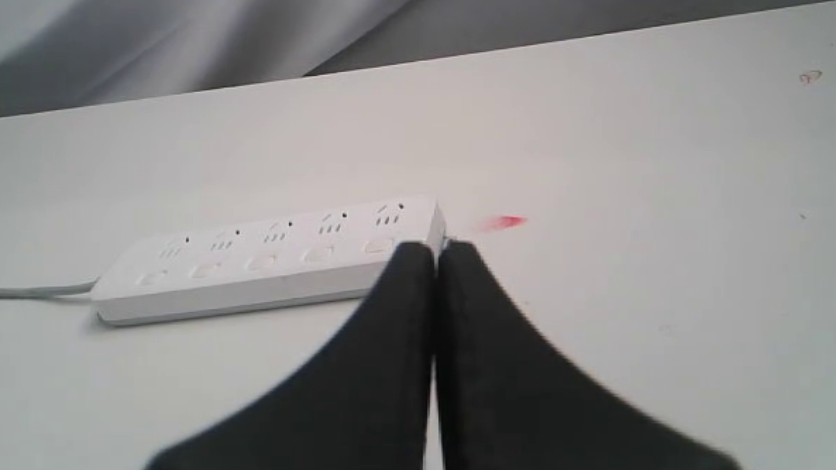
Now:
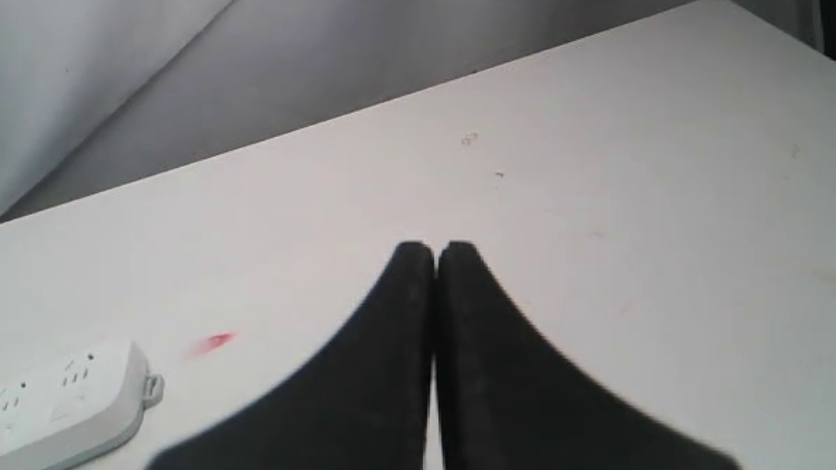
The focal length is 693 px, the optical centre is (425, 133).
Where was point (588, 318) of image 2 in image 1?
out of view
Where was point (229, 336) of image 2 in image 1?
[520, 220]
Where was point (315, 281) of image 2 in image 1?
[610, 190]
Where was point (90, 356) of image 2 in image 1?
[401, 205]
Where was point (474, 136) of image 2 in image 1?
[818, 74]
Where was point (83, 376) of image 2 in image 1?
[394, 220]
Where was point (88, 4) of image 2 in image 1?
out of view
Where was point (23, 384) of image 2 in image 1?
[344, 214]
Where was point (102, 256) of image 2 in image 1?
[409, 118]
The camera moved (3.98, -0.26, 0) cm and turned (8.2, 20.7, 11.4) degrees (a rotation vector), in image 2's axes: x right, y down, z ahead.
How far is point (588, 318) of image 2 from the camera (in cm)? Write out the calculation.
In image 1: out of view, so can't triangulate
Estimated depth ≈ 36.8 cm
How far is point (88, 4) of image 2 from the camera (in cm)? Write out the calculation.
In image 1: out of view, so can't triangulate
Estimated depth ≈ 79.0 cm
